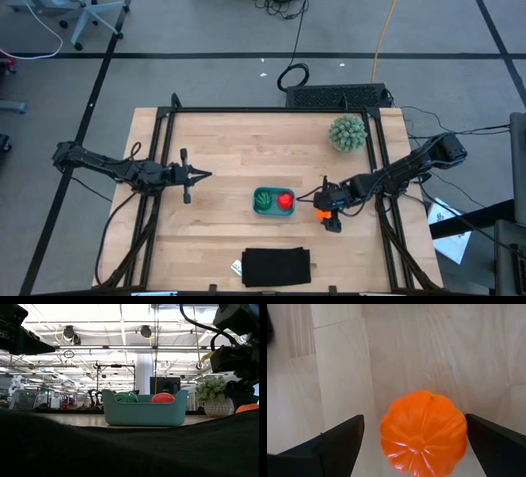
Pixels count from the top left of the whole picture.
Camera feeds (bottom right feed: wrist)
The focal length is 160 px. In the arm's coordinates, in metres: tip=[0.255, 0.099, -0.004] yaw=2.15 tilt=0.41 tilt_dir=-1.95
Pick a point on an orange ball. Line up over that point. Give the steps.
Orange ball: at (423, 433)
Spot straight below the gripper: (414, 420)
Error right in the picture ≈ 0.009 m
Error up in the picture ≈ -0.001 m
Picture right, in the arm's axes = (cos(yaw), sin(yaw)) = (cos(2.15), sin(2.15)) = (-0.547, 0.837)
Picture up, in the arm's axes = (-sin(yaw), cos(yaw)) = (-0.837, -0.547)
Move = error right × picture right + error up × picture up = 0.009 × (-0.547, 0.837) + (-0.001) × (-0.837, -0.547) = (-0.004, 0.008) m
Goal = tip + move = (0.255, 0.099) + (-0.004, 0.008) = (0.251, 0.107) m
Distance to move = √((-0.004)² + 0.008²) = 0.009 m
Already lined up (within 0.02 m)? 0.009 < 0.02, so yes
